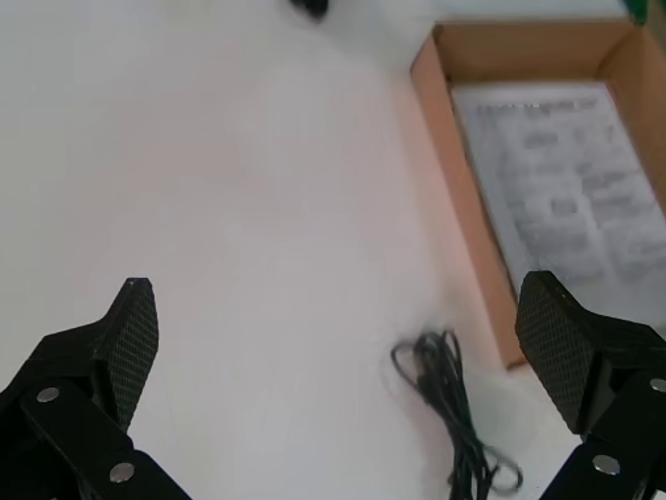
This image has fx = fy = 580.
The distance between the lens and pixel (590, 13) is 543 millimeters.
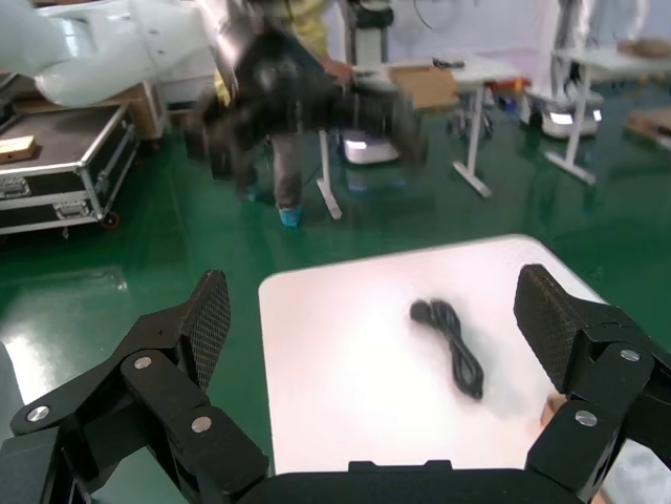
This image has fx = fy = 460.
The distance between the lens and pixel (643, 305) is 1599 millimeters.
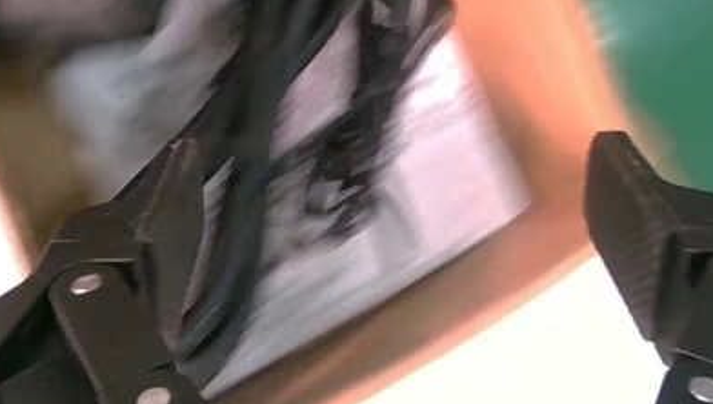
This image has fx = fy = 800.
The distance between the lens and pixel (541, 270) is 284 millimeters.
